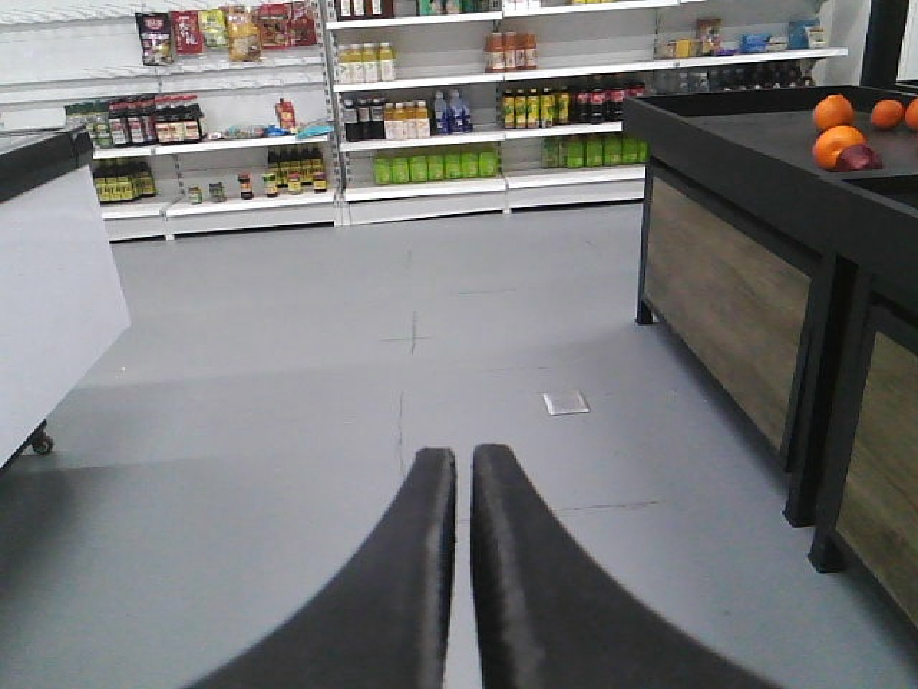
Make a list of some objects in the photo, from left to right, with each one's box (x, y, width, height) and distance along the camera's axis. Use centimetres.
white checkout counter: [0, 131, 129, 336], 153.7 cm
white store shelf: [165, 189, 169, 29], 386.2 cm
red snack bag: [171, 11, 34, 44], 380.5 cm
red snack bag: [287, 1, 30, 46], 381.0 cm
white store shelf: [340, 128, 165, 24], 384.5 cm
white store shelf: [344, 177, 162, 25], 393.5 cm
white store shelf: [503, 122, 120, 19], 384.7 cm
black produce display stand: [624, 86, 294, 537], 138.7 cm
orange fruit: [812, 125, 54, 46], 142.2 cm
orange fruit: [813, 93, 42, 38], 151.1 cm
orange fruit: [871, 99, 34, 30], 181.4 cm
orange fruit: [904, 99, 14, 32], 176.2 cm

